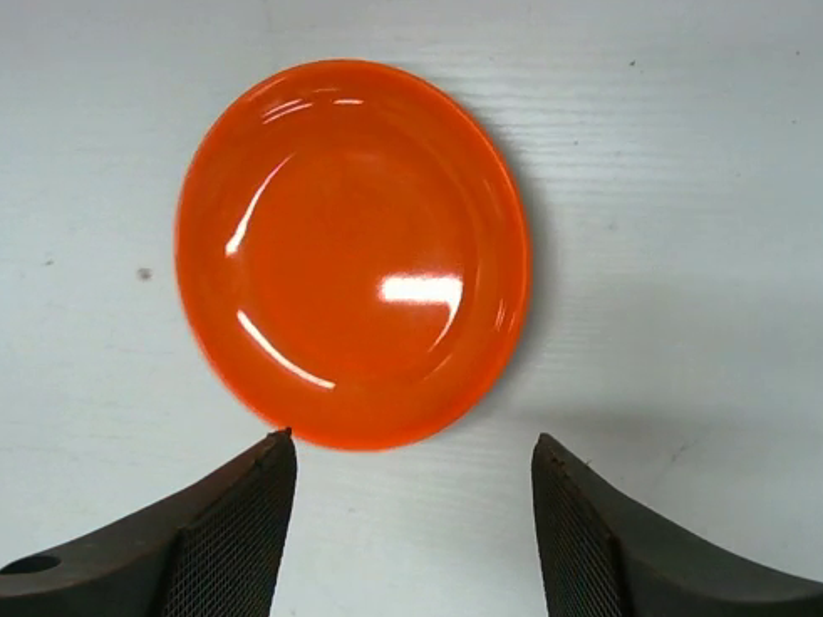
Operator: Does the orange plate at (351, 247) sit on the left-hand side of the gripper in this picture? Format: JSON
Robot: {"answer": true}
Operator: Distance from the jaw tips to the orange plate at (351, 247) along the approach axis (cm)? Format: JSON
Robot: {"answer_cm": 13.1}
